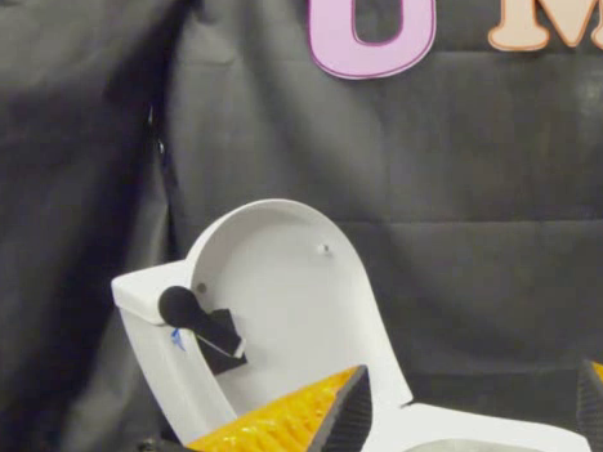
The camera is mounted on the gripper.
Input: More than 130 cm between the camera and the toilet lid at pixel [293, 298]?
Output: no
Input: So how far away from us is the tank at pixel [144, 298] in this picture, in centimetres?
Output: 44.5 cm
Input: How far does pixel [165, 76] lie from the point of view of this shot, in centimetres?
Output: 90.4 cm
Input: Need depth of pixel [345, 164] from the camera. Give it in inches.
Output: 31.6 in
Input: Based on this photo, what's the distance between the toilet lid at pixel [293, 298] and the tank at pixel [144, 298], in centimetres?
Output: 22.7 cm
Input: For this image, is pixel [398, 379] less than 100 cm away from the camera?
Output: yes
